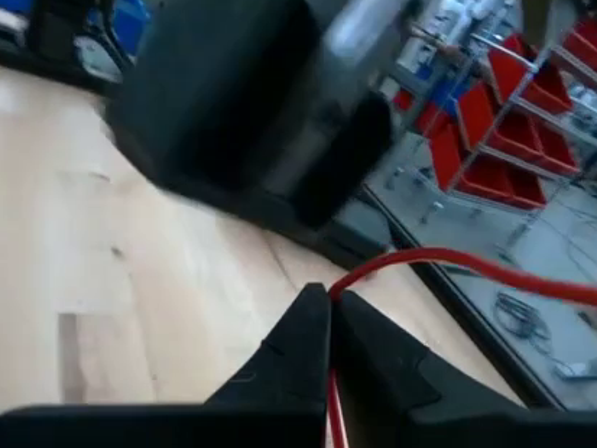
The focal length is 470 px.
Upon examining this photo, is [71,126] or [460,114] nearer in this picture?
[71,126]

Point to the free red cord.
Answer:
(334, 409)

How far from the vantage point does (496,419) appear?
4.1cm

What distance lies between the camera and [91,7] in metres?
0.469

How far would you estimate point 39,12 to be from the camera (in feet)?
1.465

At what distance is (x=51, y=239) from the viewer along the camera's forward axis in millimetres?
295

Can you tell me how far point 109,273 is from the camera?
0.964 feet

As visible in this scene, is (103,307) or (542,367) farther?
(542,367)

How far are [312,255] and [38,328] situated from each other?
25.1cm

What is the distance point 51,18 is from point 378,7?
1.609ft

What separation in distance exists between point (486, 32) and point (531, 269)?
5.227 ft

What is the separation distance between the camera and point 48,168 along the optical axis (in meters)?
0.355

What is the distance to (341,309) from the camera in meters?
0.093

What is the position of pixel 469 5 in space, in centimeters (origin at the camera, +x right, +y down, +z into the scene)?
(111.9, -143.8, 309.2)

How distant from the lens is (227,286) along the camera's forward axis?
340 mm

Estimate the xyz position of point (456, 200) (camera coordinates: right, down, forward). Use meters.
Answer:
(1.164, -0.176, 3.489)

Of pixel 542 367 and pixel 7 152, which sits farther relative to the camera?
pixel 542 367

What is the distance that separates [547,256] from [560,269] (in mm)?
157
